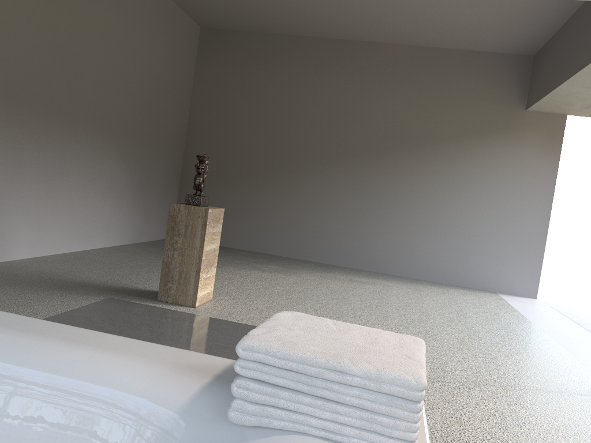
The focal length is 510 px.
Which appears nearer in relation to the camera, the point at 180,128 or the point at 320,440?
the point at 320,440

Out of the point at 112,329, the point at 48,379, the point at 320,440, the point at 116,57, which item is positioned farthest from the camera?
the point at 116,57

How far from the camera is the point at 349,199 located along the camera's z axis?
6.83 m

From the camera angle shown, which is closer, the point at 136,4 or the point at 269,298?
the point at 269,298

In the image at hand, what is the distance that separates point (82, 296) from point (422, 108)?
4.85 metres

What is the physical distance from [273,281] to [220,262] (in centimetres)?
99

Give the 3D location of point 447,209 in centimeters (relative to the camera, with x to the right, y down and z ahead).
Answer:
(195, -9, 660)

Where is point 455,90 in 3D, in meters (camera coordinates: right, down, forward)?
(2.05, -1.62, 6.55)

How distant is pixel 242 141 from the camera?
7093 mm

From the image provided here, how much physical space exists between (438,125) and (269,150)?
2.26m

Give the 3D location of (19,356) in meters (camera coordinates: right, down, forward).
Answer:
(-0.56, 0.28, 1.04)

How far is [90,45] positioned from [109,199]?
5.30ft

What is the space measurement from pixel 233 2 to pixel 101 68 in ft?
6.09

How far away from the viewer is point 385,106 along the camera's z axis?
265 inches

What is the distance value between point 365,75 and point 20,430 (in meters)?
6.38

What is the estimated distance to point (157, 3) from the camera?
592 centimetres

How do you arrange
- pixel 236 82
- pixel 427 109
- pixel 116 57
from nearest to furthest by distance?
pixel 116 57 → pixel 427 109 → pixel 236 82

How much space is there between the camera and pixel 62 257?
4.67 metres

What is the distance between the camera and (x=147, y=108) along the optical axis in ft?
19.9

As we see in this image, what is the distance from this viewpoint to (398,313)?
434 centimetres

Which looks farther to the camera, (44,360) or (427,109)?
(427,109)

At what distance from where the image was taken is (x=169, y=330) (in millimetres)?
2944

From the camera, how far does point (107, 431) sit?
96cm
